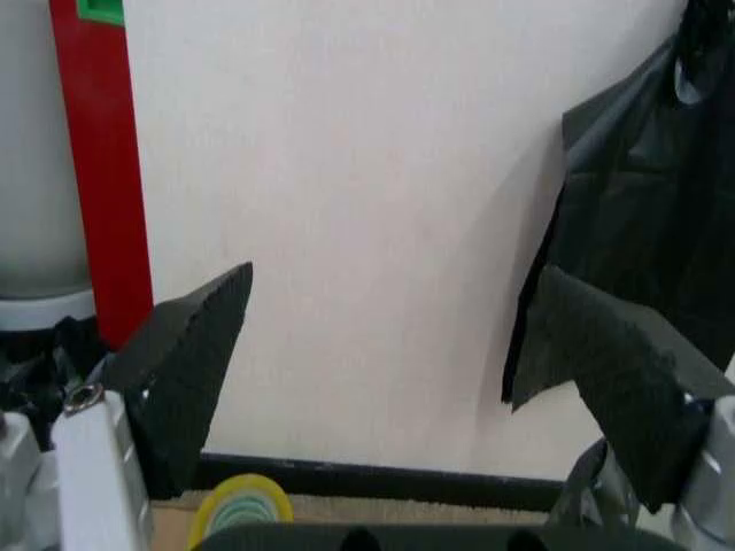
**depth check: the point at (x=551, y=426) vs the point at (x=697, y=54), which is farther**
The point at (x=551, y=426).

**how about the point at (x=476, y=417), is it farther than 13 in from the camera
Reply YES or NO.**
YES.

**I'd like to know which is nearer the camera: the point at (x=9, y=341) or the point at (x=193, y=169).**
The point at (x=193, y=169).

